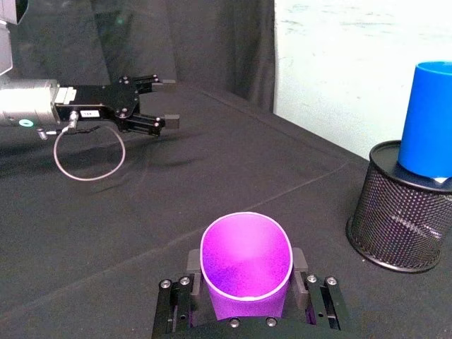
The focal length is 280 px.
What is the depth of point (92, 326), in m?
0.226
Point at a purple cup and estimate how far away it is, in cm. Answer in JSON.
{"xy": [247, 259], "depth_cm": 18.1}
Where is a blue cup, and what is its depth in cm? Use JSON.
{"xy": [426, 146], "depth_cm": 21.6}
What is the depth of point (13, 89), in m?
0.320
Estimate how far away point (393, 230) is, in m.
0.245
